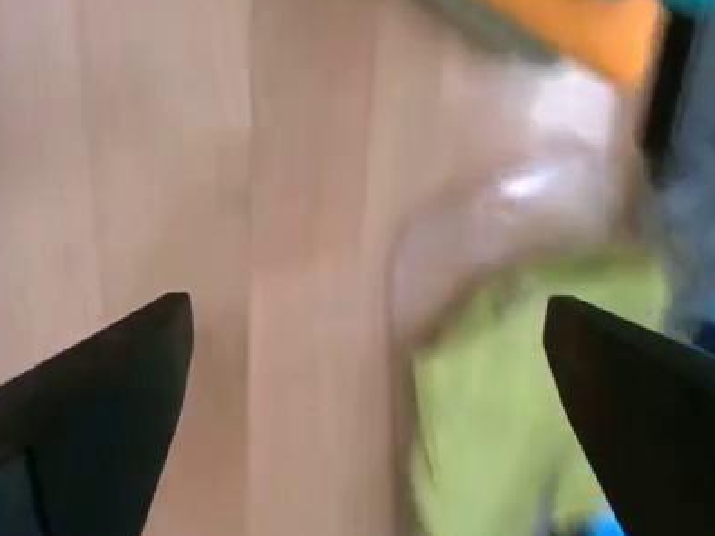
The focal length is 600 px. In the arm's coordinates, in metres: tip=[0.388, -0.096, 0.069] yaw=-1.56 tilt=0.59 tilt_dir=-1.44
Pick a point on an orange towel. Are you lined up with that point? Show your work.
Orange towel: pixel (594, 20)
Spot straight below the gripper: (206, 214)
Error right in the image ≈ 0.111 m
Error up in the image ≈ 0.057 m
Image right, in the arm's axes = (cos(yaw), sin(yaw)) = (cos(-1.56), sin(-1.56)) = (0.011, -1.000)
Image up, in the arm's axes = (-sin(yaw), cos(yaw)) = (1.000, 0.011)
Move = error right × image right + error up × image up = 0.111 × (0.011, -1.000) + 0.057 × (1.000, 0.011) = (0.058, -0.110) m
Goal = tip + move = (0.388, -0.096) + (0.058, -0.110) = (0.446, -0.206) m
Length of the move = √(0.058² + (-0.110)²) = 0.124 m
Lined up (within 0.02 m)? 0.124 ≥ 0.02, so no
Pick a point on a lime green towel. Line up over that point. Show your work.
Lime green towel: pixel (498, 455)
Spot straight below the gripper: (206, 214)
Error right in the image ≈ 0.137 m
Error up in the image ≈ -0.139 m
Image right, in the arm's axes = (cos(yaw), sin(yaw)) = (cos(-1.56), sin(-1.56)) = (0.011, -1.000)
Image up, in the arm's axes = (-sin(yaw), cos(yaw)) = (1.000, 0.011)
Move = error right × image right + error up × image up = 0.137 × (0.011, -1.000) + (-0.139) × (1.000, 0.011) = (-0.137, -0.139) m
Goal = tip + move = (0.388, -0.096) + (-0.137, -0.139) = (0.251, -0.235) m
Length of the move = √((-0.137)² + (-0.139)²) = 0.195 m
Lined up before moving (within 0.02 m)? 0.195 ≥ 0.02, so no
